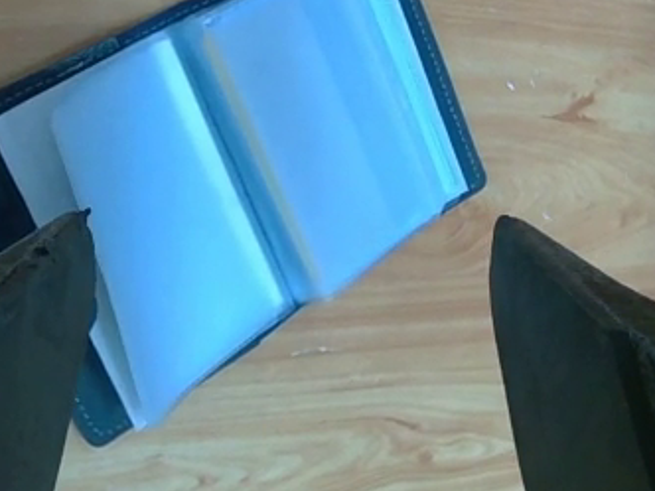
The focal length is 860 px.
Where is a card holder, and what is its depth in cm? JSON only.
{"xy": [261, 109], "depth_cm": 25.0}
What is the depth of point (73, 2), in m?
0.238
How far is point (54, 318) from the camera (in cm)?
12.2
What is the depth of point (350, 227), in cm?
26.9
